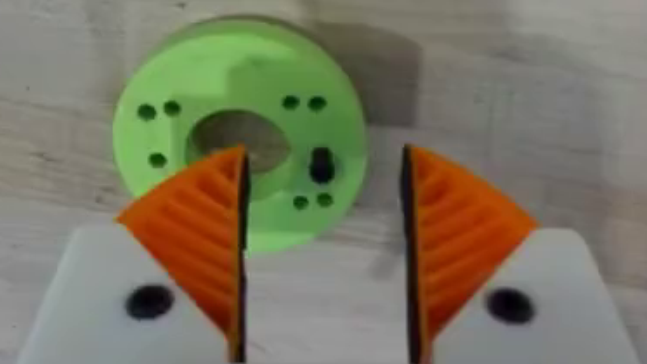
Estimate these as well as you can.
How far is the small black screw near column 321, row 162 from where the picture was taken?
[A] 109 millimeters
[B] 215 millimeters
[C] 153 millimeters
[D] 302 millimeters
[B]
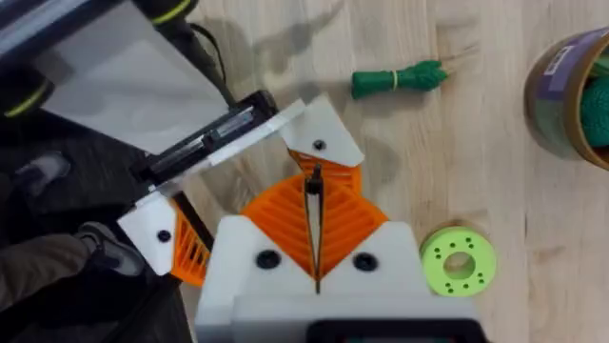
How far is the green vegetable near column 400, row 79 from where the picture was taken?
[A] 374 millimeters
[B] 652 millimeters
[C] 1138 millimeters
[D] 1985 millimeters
[A]
